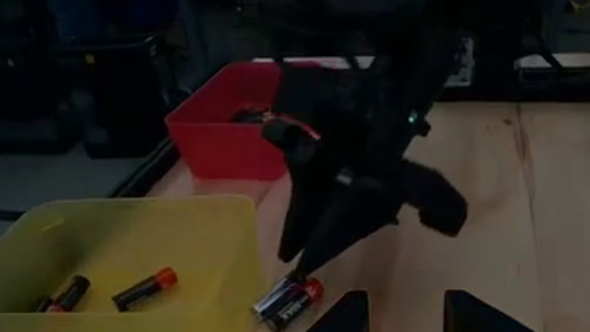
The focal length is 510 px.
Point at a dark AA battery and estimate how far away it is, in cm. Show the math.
Pixel: (161, 281)
Edges: (116, 306), (174, 273)
Span in pixels = √((174 − 116)² + (306 − 273)²) = 67 px
True span ≈ 4.9 cm
Depth = focal length × true span ÷ span in pixels = 510 × 4.9 ÷ 67 = 37.3 cm
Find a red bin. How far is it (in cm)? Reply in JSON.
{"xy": [224, 147], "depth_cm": 52.6}
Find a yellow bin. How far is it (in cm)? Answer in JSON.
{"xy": [105, 240], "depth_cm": 41.9}
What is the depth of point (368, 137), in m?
0.353
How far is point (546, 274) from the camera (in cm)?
38.9
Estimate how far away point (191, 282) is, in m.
0.409
